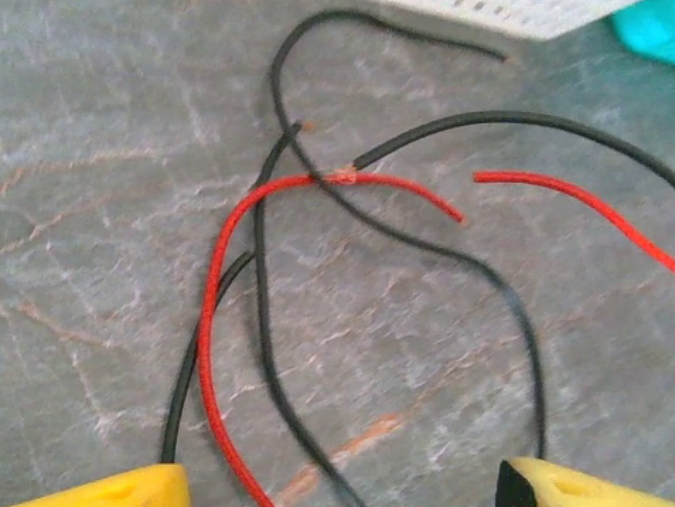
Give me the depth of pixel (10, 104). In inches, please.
approximately 6.1in
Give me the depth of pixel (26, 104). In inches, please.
approximately 6.2in
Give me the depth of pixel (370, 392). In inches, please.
approximately 7.0in
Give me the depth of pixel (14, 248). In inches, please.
approximately 5.6in
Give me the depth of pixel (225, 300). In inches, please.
approximately 6.5in
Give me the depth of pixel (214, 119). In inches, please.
approximately 7.3in
